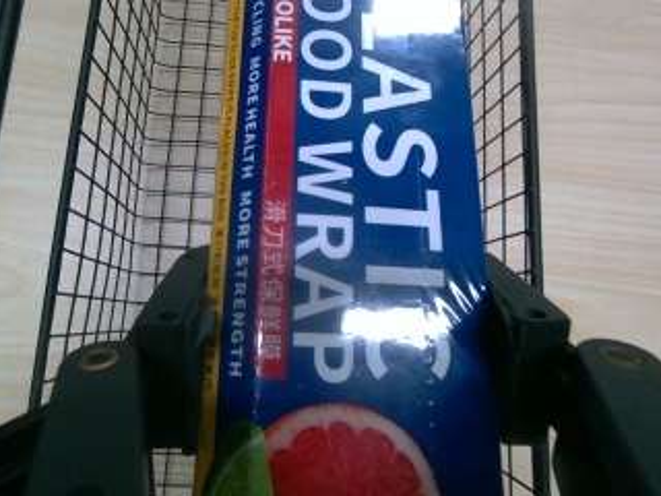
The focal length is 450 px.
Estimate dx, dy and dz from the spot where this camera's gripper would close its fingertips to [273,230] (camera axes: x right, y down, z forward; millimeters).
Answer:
(-9, -11, -34)

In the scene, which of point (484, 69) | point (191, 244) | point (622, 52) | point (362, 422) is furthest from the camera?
point (622, 52)

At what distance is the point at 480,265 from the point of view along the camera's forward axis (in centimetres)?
8.5

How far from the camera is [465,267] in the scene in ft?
0.28

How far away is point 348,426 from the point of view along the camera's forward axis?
0.237 ft

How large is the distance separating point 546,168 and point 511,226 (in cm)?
3.8

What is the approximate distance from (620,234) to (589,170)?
37 mm

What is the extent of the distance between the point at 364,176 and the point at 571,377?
1.87 inches

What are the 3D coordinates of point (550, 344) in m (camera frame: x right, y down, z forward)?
(0.035, 0.016, 0.076)

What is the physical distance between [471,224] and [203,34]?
19.7 centimetres

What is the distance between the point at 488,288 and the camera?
0.276 feet

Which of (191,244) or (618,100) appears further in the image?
(618,100)

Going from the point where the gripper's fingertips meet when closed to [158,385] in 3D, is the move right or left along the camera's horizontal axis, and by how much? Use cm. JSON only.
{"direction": "left", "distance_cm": 2.7}

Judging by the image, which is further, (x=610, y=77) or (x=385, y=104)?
(x=610, y=77)

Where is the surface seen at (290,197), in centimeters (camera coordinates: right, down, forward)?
(-0.8, -0.9, 8.2)

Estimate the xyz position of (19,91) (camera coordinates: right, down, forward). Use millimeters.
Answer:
(-154, -78, 208)

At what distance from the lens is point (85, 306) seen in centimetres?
19.5

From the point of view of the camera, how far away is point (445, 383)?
0.08 meters

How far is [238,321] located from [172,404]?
17 millimetres

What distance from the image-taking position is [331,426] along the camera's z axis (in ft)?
0.24

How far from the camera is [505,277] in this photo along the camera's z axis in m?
0.09

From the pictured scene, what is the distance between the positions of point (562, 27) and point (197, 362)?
0.28 meters

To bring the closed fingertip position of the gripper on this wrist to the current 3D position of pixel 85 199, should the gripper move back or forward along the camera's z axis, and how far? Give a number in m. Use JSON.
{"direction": "forward", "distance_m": 0.092}

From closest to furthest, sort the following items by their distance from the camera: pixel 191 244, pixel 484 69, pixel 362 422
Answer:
pixel 362 422 → pixel 191 244 → pixel 484 69

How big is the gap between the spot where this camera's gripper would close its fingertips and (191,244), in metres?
0.12

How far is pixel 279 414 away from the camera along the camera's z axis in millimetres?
71

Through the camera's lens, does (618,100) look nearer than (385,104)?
No
